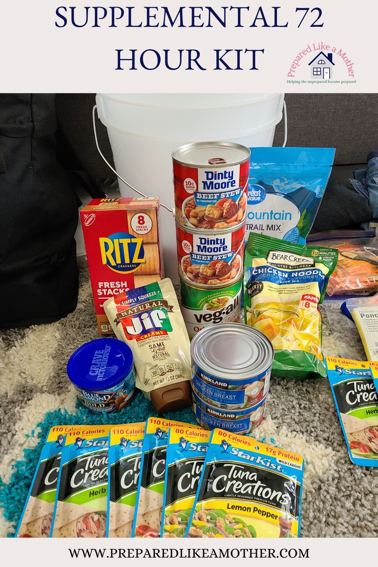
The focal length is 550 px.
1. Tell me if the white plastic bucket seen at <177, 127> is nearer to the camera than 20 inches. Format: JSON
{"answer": false}
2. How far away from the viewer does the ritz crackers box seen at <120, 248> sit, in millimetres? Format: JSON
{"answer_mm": 762}
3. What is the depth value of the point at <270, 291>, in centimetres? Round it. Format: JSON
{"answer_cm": 78}
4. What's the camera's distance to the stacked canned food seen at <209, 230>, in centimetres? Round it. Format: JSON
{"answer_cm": 70}
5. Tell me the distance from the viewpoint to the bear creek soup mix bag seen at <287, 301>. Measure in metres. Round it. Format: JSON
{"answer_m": 0.78}
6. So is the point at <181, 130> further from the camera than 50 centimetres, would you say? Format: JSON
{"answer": true}
